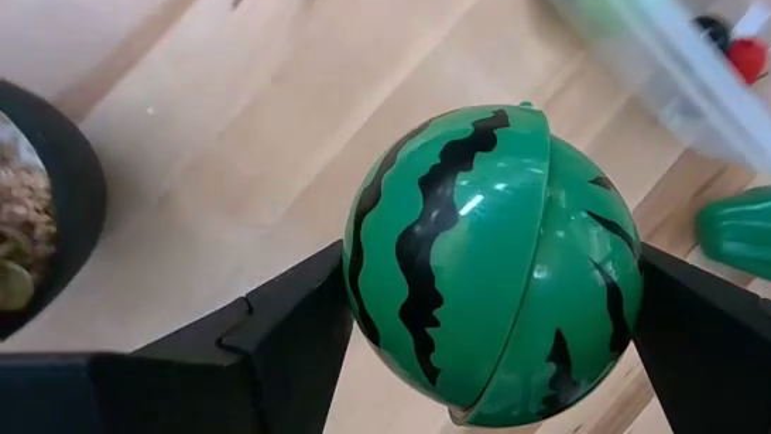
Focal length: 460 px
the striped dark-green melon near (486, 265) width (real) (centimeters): 5.8
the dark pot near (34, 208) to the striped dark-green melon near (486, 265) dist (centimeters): 15.5
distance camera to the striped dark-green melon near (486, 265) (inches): 2.9
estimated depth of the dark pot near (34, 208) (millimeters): 143
